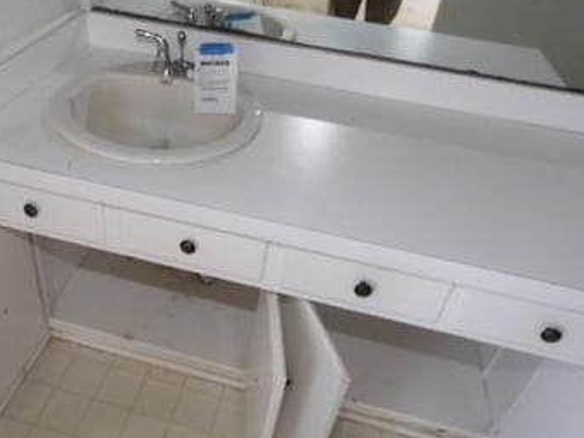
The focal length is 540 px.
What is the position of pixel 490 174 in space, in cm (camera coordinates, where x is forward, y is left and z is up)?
(113, -39, 9)

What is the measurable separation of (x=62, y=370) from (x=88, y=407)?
5.7 inches

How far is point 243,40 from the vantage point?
4.33 ft

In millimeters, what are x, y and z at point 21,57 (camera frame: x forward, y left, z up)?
(1082, 591, 352)

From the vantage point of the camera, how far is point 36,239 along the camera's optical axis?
131cm

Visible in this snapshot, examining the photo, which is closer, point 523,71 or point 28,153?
point 28,153

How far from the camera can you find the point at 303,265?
97 cm

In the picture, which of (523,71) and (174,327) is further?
(174,327)

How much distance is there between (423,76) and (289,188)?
0.53 m

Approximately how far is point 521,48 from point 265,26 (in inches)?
23.5

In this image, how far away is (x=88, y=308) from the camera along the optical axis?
5.07 ft

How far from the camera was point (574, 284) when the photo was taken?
920mm

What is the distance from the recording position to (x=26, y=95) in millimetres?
1110

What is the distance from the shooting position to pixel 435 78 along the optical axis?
1298 millimetres

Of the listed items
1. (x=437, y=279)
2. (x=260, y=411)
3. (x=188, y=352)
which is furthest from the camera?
(x=188, y=352)

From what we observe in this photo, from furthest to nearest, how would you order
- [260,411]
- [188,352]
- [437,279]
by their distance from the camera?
1. [188,352]
2. [260,411]
3. [437,279]

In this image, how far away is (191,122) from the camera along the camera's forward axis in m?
1.28

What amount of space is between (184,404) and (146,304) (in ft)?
1.03

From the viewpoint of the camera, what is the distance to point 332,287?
1.00 m

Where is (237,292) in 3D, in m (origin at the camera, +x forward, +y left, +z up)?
(1.70, 0.18, -0.23)

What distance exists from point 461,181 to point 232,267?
474mm

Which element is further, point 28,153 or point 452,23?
point 452,23

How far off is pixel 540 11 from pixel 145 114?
920mm
